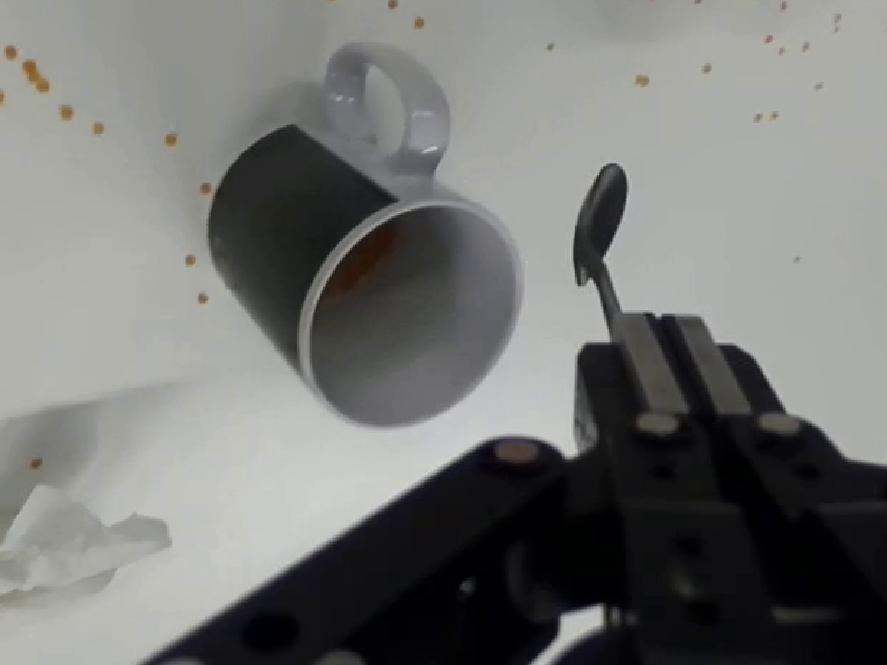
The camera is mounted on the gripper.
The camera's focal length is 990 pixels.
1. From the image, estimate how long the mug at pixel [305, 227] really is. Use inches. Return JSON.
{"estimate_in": 4.8}
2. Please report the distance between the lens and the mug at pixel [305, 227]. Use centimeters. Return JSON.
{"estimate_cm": 33.1}
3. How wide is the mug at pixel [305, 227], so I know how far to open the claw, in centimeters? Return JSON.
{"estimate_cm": 8.1}
